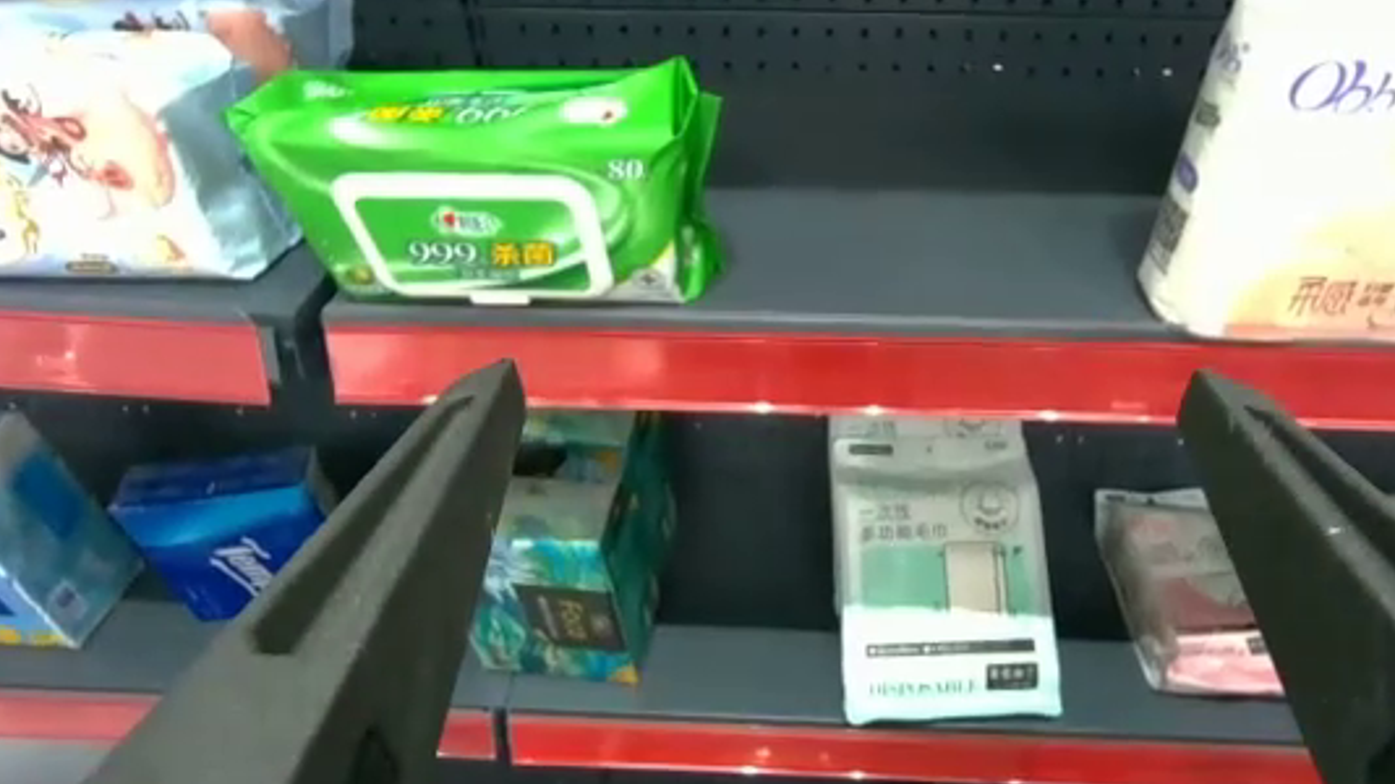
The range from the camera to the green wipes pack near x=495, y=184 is 36 centimetres.
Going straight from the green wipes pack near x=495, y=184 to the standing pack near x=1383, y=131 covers 36 centimetres.
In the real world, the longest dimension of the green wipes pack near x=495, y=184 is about 19 centimetres.
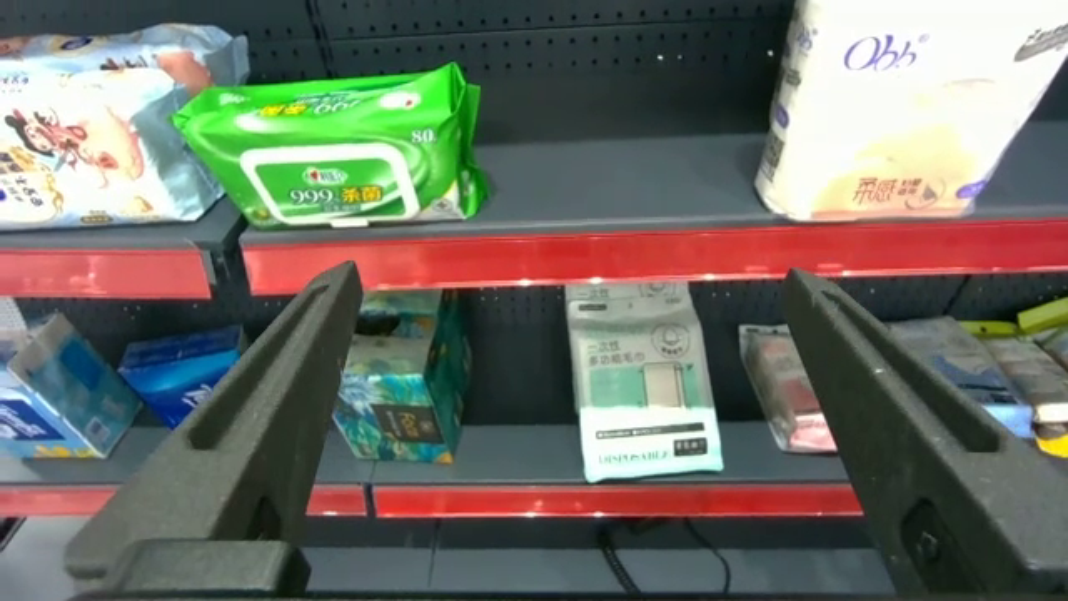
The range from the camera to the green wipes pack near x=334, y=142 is 37 centimetres.
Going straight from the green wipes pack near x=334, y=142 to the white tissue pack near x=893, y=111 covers 36 centimetres.
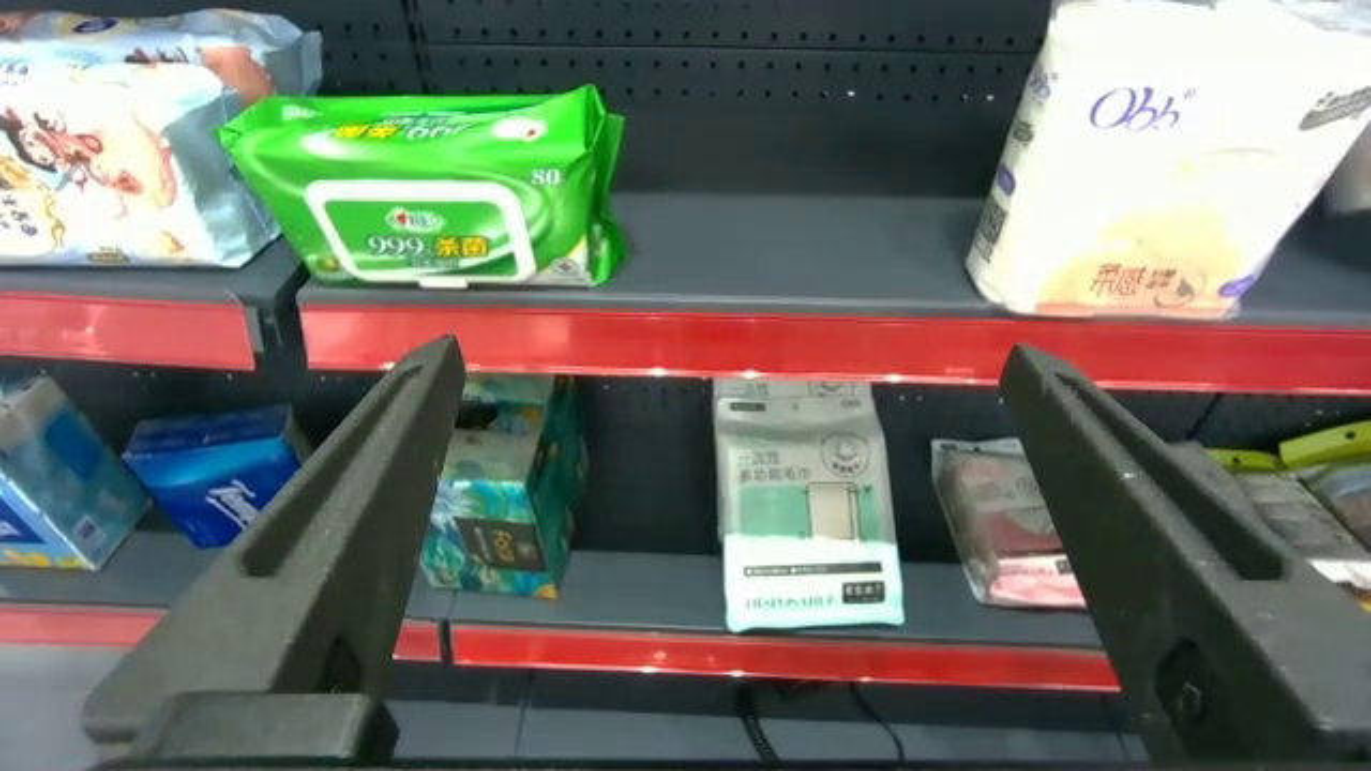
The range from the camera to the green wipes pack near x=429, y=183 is 36 centimetres.
